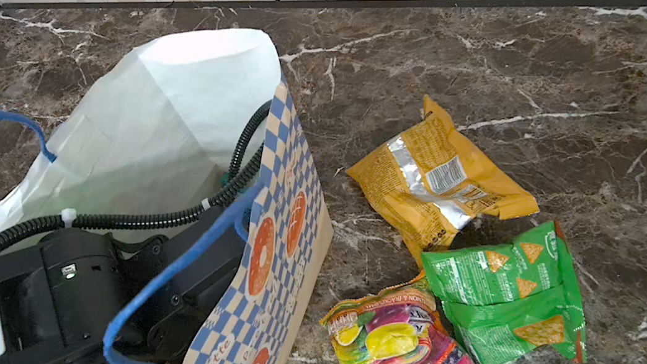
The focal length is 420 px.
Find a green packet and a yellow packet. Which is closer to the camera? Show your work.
Green packet: at (490, 274), depth ≈ 39.9 cm
Yellow packet: at (428, 181), depth ≈ 46.1 cm
Compare the depths: 39.9 < 46.1
Answer: green packet
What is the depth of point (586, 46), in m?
0.552
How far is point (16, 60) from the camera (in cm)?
75.2
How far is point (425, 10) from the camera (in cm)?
62.6
